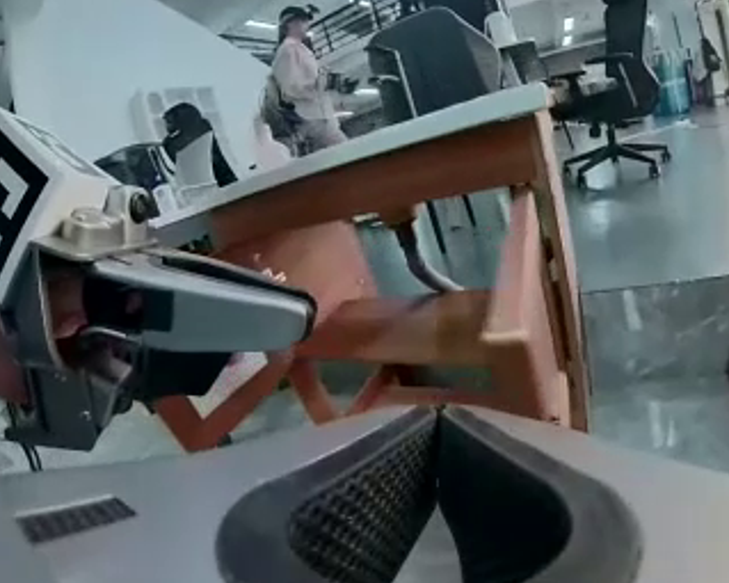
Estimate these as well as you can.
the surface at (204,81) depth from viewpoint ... 150.2 inches.
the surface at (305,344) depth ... 30.1 inches.
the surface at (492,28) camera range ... 46.4 inches.
